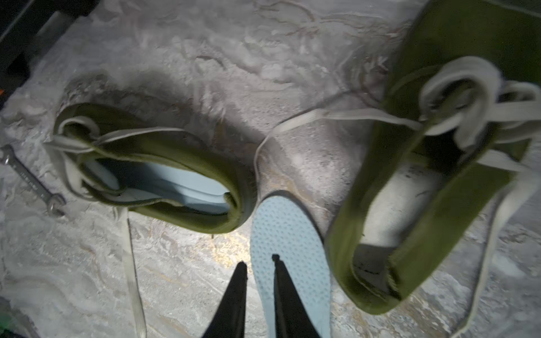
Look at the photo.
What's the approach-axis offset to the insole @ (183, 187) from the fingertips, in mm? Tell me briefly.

Estimated 113 millimeters.

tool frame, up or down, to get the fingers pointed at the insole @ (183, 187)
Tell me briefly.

Shift down.

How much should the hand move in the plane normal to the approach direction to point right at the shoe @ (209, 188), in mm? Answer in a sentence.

It's 58 millimeters to the left and 23 millimeters down in the gripper's frame.

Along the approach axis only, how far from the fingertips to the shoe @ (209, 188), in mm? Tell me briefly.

About 108 millimeters, forward only.

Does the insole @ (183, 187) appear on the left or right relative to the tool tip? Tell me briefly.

My answer: left.

